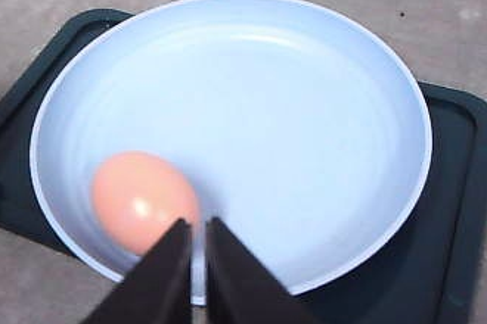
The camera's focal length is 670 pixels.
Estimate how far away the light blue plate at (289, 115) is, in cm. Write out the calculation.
True size ≈ 19.4 cm
Edge pixels: (35, 125), (429, 154)
Apparent size = sqrt((429 - 35)^2 + (154 - 125)^2) = 395 px
Depth = focal length * true size / apparent size = 670 * 19.4 / 395 = 32.9 cm
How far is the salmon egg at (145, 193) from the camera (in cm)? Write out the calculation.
True size ≈ 4.2 cm
Edge pixels: (100, 220), (181, 173)
Apparent size = sqrt((181 - 100)^2 + (220 - 173)^2) = 94 px
Depth = focal length * true size / apparent size = 670 * 4.2 / 94 = 29.9 cm
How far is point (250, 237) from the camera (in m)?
0.316
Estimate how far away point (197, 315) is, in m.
0.297
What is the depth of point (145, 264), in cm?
10.2
